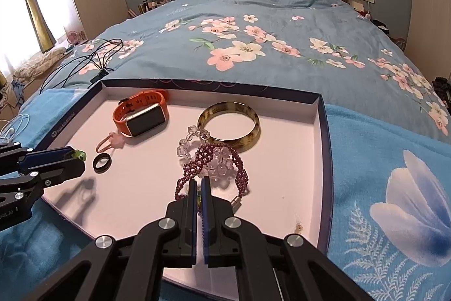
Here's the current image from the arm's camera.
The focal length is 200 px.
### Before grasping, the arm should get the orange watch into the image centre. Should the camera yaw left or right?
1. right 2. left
2

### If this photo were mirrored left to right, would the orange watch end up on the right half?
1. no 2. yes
2

